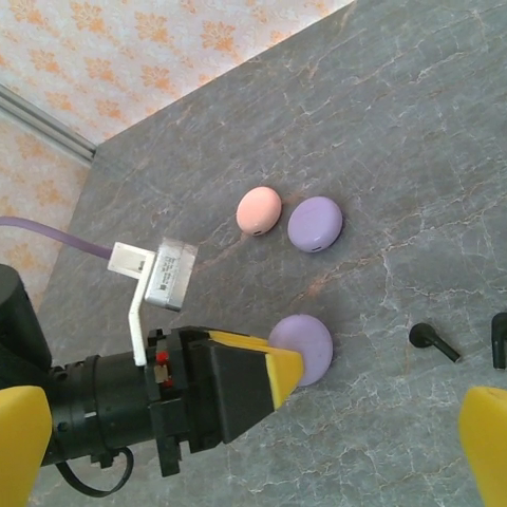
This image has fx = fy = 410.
Input: In the image, is the pink round case seen at (258,209) up or down from the held case seen at (303,346)?
Output: Up.
Input: To line up with the held case seen at (303,346), should the gripper head left or head right?
Output: Right.
